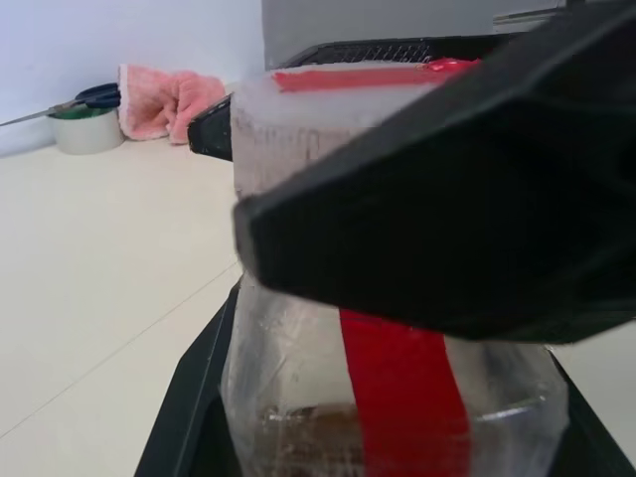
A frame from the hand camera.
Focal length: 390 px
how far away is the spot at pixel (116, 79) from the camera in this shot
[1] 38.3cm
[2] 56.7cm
[2]
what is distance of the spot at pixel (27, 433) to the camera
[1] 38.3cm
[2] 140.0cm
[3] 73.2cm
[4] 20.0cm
[4]
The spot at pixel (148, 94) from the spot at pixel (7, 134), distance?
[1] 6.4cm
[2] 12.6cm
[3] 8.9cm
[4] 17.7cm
[4]
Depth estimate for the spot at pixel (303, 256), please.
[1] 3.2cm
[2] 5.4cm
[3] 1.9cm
[2]
